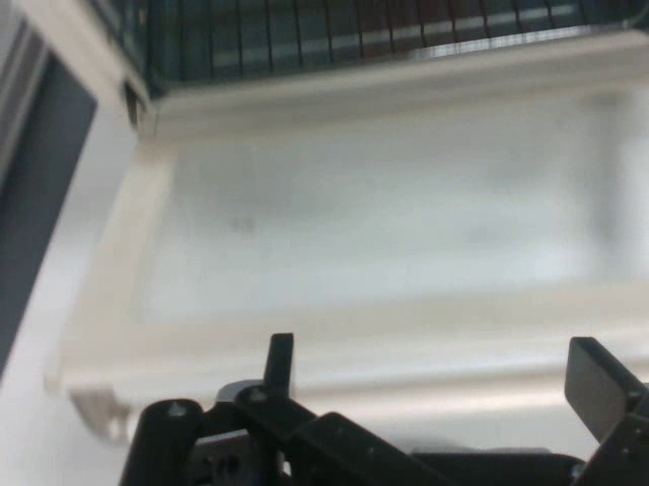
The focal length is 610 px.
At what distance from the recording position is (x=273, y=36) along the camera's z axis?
19.05 inches

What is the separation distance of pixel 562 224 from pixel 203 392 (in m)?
0.291

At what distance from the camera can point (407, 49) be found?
0.470m

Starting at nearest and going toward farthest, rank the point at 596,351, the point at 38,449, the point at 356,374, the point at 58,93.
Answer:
the point at 596,351
the point at 356,374
the point at 38,449
the point at 58,93

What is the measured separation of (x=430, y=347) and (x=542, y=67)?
28.2 centimetres

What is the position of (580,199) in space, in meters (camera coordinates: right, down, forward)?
(0.188, -0.031, 0.456)

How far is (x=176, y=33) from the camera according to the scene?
1.568 ft

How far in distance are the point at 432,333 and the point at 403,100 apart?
0.236 m

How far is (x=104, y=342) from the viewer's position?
1.042ft

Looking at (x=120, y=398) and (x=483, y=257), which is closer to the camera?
(x=120, y=398)

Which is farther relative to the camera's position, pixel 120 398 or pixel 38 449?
pixel 38 449

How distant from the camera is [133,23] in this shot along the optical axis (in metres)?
0.438

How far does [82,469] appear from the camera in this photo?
1.389ft

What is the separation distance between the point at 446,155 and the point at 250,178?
0.153 meters

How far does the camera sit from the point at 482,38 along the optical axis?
470 millimetres

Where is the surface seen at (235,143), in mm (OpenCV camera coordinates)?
(-69, -77, 474)

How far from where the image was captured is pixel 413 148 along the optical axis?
1.554 feet

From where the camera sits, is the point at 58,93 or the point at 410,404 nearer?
the point at 410,404

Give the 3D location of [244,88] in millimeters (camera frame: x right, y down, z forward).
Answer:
(-60, -116, 463)

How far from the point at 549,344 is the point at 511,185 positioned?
210 millimetres

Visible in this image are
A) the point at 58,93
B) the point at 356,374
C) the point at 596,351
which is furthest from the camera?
the point at 58,93

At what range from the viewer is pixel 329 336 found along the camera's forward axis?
296mm

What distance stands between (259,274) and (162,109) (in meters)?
0.141
